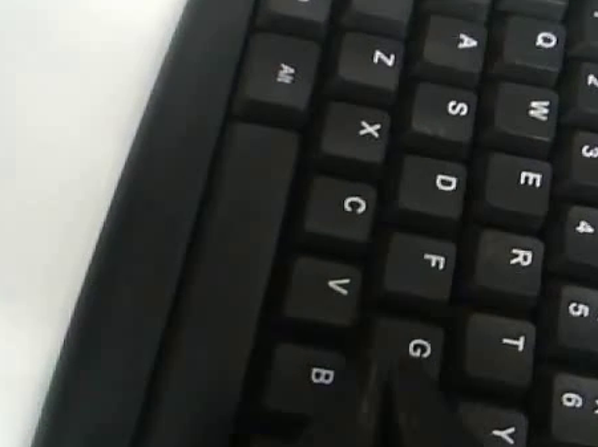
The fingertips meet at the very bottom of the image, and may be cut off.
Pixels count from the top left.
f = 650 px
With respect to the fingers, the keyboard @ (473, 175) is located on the right.
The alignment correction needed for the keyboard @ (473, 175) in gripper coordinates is 2 cm right and 4 cm up.
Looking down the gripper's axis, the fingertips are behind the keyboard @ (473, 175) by 4 cm.
